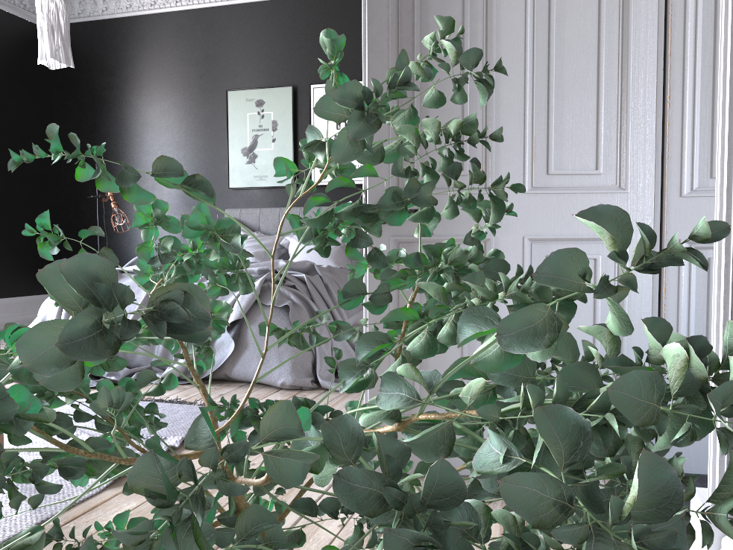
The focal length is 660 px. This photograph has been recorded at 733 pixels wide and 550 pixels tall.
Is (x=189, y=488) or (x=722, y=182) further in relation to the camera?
(x=722, y=182)

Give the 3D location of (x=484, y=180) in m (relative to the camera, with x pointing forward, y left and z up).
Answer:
(0.66, -0.12, 0.09)

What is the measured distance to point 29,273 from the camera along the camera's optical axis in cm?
762

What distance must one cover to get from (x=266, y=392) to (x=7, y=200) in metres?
4.99

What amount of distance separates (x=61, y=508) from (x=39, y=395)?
59.5 inches

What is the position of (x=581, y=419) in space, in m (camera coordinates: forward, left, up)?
(0.31, -0.10, -0.07)

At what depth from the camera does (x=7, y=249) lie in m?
7.32

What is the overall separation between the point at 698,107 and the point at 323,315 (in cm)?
211

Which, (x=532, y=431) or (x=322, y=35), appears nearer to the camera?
(x=322, y=35)

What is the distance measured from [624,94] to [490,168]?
55 centimetres

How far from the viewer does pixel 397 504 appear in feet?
1.13

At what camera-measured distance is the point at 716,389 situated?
263mm

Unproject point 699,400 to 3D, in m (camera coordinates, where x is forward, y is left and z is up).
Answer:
(0.38, -0.19, -0.07)

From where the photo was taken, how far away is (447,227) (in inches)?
95.8

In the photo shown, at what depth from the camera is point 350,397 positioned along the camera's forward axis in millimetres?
3806

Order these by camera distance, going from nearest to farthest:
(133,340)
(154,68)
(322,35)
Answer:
(322,35) → (133,340) → (154,68)

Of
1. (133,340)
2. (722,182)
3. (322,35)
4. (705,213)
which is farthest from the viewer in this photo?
(705,213)

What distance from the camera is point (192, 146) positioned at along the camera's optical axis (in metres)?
7.49

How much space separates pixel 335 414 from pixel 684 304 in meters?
2.13

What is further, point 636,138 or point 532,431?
point 636,138

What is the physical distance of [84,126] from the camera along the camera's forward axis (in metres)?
7.87

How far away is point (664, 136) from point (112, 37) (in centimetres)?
699

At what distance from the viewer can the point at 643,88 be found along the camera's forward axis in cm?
240
